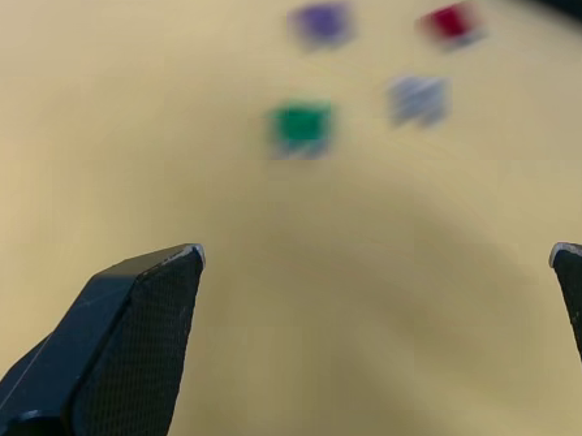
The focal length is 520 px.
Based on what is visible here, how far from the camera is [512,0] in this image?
0.230 meters

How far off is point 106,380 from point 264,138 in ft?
0.434

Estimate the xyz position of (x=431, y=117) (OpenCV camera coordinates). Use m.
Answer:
(0.053, -0.038, 0.193)

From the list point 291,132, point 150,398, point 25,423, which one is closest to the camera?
point 25,423

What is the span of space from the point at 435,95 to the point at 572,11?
7.5cm

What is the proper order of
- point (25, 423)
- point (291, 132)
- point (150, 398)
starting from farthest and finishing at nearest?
point (291, 132), point (150, 398), point (25, 423)

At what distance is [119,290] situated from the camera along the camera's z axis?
0.242 ft

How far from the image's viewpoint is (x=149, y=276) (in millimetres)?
80

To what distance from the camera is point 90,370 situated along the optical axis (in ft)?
0.204

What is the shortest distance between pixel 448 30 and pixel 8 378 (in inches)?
8.32

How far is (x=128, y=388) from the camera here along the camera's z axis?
70 mm

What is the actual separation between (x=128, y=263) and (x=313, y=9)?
17.1 centimetres

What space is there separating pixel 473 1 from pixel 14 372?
0.233 metres

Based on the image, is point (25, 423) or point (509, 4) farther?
point (509, 4)

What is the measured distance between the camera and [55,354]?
6.4cm

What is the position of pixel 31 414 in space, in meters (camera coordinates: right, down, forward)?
(-0.028, 0.021, 0.057)

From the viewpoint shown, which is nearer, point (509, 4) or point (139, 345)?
point (139, 345)

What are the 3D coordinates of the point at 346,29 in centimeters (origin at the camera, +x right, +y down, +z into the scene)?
(2.4, -8.0, 21.6)

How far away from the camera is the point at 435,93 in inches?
7.78

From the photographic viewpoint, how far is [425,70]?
20.6 centimetres

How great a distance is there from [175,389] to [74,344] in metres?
0.028

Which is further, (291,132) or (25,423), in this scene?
(291,132)

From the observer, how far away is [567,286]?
3.81 inches
